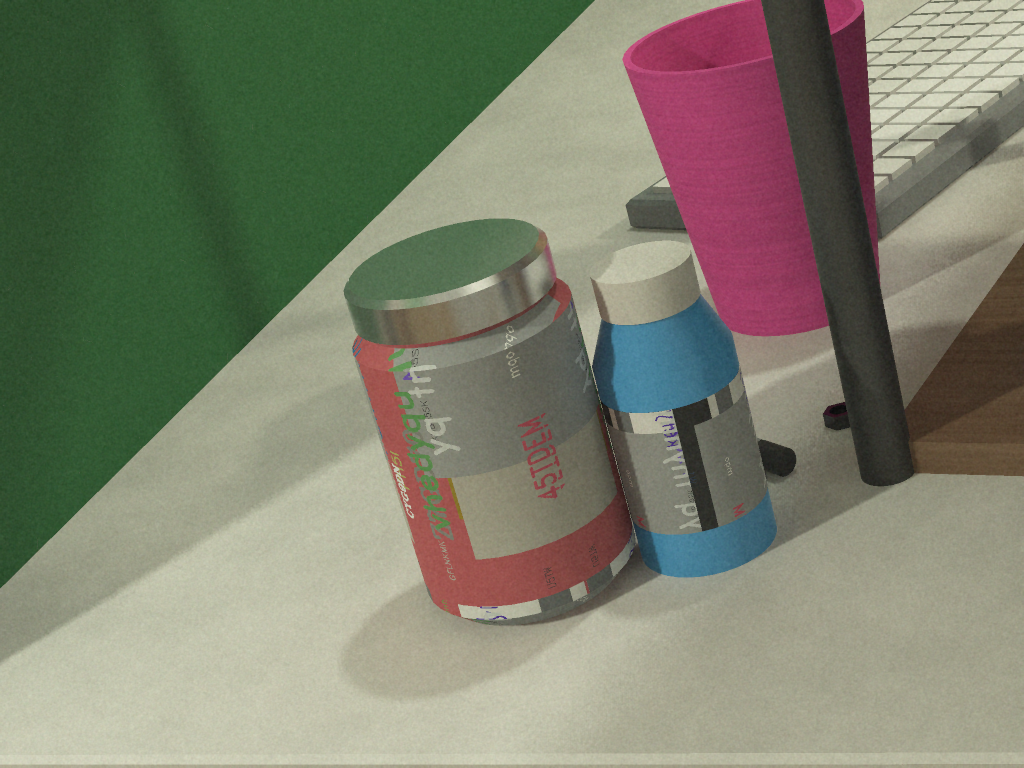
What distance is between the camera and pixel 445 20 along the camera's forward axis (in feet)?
3.564

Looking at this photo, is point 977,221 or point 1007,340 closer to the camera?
point 1007,340

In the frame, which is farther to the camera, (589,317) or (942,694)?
(589,317)

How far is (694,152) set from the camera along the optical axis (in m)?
0.703

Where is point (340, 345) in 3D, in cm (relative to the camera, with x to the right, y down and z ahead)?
(-7.3, -1.6, 84.1)

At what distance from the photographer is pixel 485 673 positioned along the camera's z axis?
0.570 metres

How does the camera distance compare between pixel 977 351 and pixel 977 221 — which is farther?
pixel 977 221

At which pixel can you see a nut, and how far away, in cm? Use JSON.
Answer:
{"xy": [836, 417], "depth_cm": 64.9}

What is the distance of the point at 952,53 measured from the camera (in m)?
0.937

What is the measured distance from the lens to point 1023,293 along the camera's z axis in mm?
685

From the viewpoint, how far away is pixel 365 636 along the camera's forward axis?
60.8cm

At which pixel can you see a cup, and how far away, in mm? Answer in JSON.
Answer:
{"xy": [746, 157], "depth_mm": 695}

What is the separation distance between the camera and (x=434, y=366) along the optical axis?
55.1cm

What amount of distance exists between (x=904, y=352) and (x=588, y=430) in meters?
0.166

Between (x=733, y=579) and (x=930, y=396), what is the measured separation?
10.0 cm

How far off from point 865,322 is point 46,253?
0.324m

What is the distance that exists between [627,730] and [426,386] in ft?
0.362

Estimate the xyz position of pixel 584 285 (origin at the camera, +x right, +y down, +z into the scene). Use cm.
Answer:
(3.1, -4.1, 83.2)

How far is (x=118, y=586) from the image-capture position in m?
0.684
